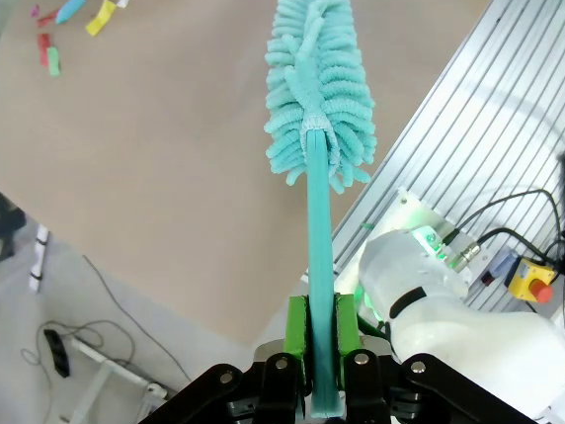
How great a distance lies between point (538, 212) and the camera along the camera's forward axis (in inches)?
22.77

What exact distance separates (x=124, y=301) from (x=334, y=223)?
1440 mm

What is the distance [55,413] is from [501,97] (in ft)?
10.01

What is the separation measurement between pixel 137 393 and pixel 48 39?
6.440ft

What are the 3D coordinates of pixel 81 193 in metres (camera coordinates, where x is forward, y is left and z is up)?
(0.462, 0.290, 0.027)

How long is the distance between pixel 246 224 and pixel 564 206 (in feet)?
2.06

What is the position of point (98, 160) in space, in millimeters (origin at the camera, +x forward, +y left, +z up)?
(446, 253, 70)

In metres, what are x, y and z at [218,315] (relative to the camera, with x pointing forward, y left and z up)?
(0.517, 0.096, -0.155)

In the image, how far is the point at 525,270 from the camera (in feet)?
1.88

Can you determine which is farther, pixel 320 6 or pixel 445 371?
pixel 320 6

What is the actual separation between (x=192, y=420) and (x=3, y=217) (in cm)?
180.6

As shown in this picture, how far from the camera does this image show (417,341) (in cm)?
37.9

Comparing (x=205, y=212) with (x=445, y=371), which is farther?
(x=205, y=212)

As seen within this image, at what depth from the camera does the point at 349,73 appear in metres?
0.20

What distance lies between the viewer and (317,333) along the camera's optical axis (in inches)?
5.50

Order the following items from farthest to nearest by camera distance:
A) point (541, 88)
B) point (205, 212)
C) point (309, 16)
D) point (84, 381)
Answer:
point (84, 381)
point (541, 88)
point (205, 212)
point (309, 16)

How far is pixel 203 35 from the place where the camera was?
1.285ft

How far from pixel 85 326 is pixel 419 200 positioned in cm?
177.7

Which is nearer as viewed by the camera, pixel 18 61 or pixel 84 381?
pixel 18 61

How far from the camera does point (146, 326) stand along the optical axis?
63.23 inches

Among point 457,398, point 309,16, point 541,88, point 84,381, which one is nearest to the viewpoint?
point 457,398

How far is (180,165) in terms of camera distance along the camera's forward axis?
1.461 feet

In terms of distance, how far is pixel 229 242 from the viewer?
1.566 feet
